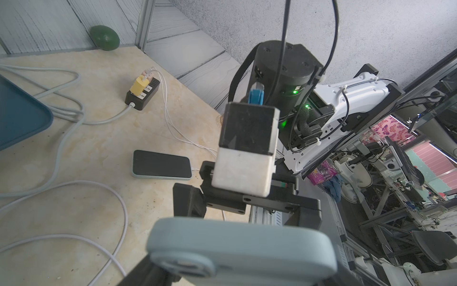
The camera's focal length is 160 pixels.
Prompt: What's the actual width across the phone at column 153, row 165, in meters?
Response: 0.068 meters.

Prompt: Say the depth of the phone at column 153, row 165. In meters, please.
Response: 0.399 meters.

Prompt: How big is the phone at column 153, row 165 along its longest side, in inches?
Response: 5.6 inches.

